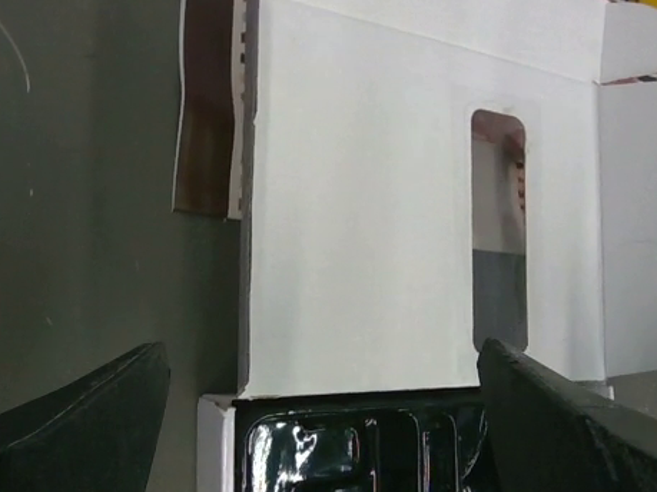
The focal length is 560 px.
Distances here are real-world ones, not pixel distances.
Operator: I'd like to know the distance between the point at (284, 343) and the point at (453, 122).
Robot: Roughly 0.168 m.
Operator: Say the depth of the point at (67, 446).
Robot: Roughly 0.089 m.
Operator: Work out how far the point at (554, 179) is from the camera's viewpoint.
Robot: That's 0.372 m.
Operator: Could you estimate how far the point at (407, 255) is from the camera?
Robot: About 0.311 m from the camera.
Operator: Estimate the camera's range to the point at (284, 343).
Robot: Approximately 0.271 m.
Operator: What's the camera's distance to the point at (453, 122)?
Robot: The camera is 0.338 m from the point at (453, 122).
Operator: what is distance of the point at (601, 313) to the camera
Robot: Its depth is about 0.379 m.
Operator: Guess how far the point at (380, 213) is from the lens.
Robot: It's roughly 0.306 m from the lens.
